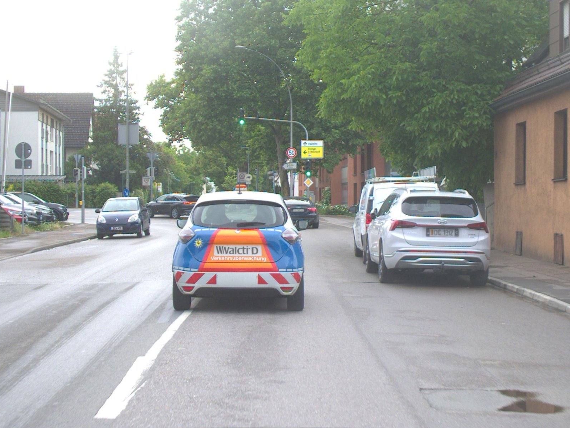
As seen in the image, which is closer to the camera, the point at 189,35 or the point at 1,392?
the point at 1,392

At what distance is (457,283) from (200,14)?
2168 inches

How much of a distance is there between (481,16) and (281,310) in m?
17.0

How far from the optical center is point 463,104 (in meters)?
31.3

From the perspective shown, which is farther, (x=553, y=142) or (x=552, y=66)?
(x=552, y=66)

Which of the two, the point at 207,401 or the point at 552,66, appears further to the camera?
the point at 552,66

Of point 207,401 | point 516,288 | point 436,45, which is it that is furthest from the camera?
point 436,45

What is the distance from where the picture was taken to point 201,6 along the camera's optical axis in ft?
245

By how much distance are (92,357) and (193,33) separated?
66260mm

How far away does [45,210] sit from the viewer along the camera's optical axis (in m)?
48.5

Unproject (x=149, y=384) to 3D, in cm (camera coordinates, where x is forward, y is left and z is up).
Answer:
(970, 108, -135)

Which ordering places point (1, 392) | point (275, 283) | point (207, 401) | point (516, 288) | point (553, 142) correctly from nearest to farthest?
1. point (207, 401)
2. point (1, 392)
3. point (275, 283)
4. point (516, 288)
5. point (553, 142)

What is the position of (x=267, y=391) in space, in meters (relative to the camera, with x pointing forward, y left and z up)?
(9.44, 0.13, -1.36)

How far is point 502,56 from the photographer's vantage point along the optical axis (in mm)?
31783

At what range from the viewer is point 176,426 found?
8007 mm

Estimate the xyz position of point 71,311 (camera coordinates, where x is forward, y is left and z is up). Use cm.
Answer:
(1604, 281, -127)

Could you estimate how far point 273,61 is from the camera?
72941 millimetres

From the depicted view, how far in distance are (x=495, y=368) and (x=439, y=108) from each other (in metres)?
20.9

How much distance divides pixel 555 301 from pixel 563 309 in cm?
48

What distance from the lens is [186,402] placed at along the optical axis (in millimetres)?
8851

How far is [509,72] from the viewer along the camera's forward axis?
3168 cm

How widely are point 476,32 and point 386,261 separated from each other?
10.9 metres

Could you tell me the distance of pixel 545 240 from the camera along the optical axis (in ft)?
91.0
